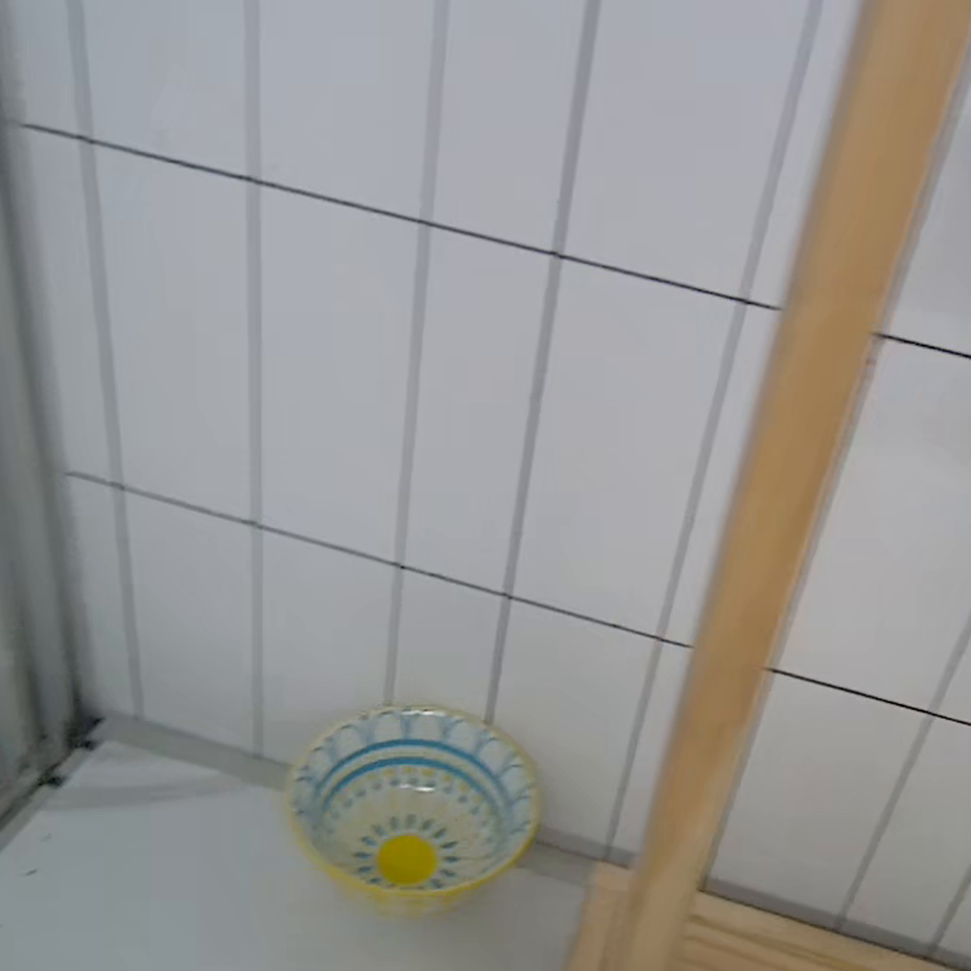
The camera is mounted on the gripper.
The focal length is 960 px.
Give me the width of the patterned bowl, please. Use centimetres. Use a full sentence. The physical width of the patterned bowl comes out to 10.7 cm.
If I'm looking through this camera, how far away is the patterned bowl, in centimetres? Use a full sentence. The patterned bowl is at a depth of 50.2 cm.
